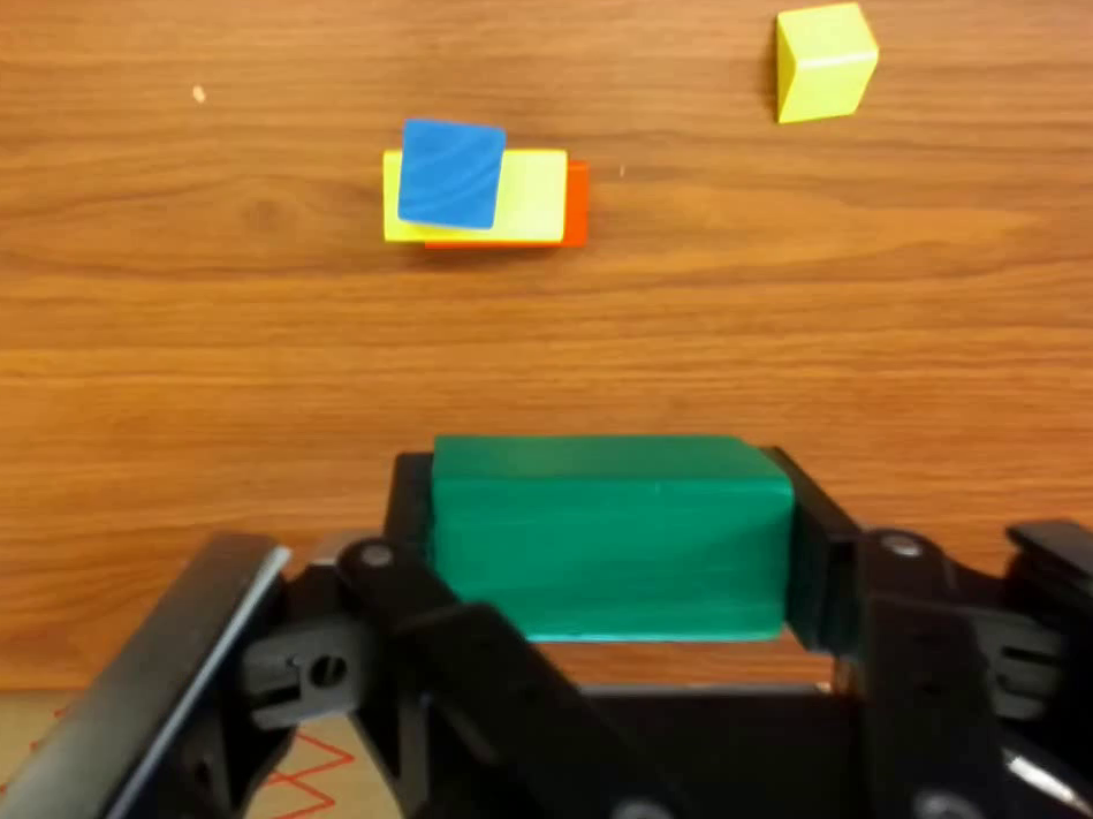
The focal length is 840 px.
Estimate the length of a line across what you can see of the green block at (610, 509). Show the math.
True size ≈ 3.9 cm
Edge pixels: (610, 437), (610, 639)
Size in pixels = 639 - 437 = 202 px
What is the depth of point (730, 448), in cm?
16.2
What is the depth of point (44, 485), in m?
0.38
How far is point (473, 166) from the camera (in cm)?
25.0
